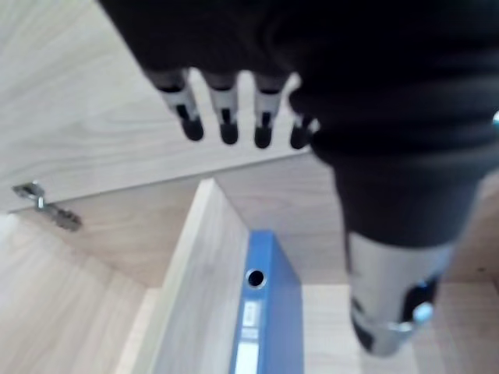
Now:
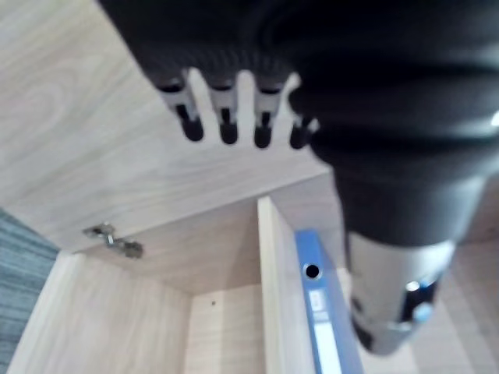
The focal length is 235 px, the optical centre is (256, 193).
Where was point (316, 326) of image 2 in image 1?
[241, 344]
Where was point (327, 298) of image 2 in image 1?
[264, 313]
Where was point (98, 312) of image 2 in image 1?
[20, 283]
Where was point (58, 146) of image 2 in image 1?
out of view
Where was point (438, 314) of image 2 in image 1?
[404, 357]
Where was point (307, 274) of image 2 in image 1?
[249, 281]
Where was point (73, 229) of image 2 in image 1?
[4, 184]
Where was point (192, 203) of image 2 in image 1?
[126, 173]
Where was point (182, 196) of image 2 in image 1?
[113, 162]
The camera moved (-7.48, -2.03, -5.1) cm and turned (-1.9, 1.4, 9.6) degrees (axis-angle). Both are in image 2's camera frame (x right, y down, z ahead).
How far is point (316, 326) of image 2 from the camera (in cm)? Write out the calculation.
Same point in image 1: (241, 344)
Lens distortion: small
Without the rotation = (241, 344) rotated by (1.9, -1.4, -9.6) degrees = (260, 334)
Disparity in x = 260 − 316 = -56 px
Pixels from centre = 260 − 256 = 4 px
Depth = (focal length × move right − pixels from centre × move ahead) / disparity = (235 × (-7.48) − 4 × (-5.1)) / (-56) = (-1757.8 − (-20.4)) / (-56) = -1737.4 / (-56) = 31.0 cm
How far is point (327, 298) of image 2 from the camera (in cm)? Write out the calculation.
Same point in image 1: (264, 313)
Lens distortion: small
Without the rotation = (264, 313) rotated by (1.9, -1.4, -9.6) degrees = (277, 301)
Disparity in x = 277 − 327 = -50 px
Pixels from centre = 277 − 256 = 21 px
Depth = (focal length × move right − pixels from centre × move ahead) / disparity = (235 × (-7.48) − 21 × (-5.1)) / (-50) = (-1757.8 − (-107.1)) / (-50) = -1650.7 / (-50) = 33.0 cm
